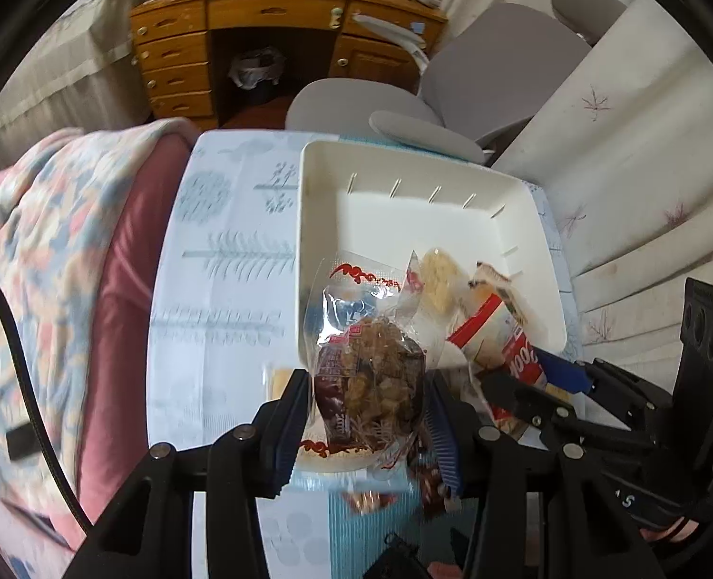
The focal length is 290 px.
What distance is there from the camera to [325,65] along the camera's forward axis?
112.4 centimetres

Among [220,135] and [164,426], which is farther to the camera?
[220,135]

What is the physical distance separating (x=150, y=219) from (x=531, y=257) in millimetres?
686

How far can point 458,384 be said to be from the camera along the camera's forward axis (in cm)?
14.2

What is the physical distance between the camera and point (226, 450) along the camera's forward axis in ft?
0.211

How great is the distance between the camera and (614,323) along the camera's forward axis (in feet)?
1.119

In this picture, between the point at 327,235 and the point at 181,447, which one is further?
the point at 327,235

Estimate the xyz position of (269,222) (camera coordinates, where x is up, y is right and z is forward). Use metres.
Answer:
(0.084, -0.107, 0.347)

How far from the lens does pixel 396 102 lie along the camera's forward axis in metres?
0.756

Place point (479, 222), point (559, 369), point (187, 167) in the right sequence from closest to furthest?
point (559, 369) < point (187, 167) < point (479, 222)

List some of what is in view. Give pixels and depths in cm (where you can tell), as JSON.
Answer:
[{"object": "white bin", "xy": [542, 249], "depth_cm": 34.0}, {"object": "clear nut-brittle packet", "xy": [369, 386]}]

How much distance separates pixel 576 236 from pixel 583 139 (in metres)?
0.188

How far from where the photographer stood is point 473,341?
0.152 meters

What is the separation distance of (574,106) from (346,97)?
0.613 metres

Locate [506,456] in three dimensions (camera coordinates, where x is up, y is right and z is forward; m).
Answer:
(-0.044, 0.040, 0.061)

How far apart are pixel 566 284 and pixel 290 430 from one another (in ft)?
1.778

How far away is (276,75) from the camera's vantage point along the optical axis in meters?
1.104

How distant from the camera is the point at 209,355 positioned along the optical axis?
285mm
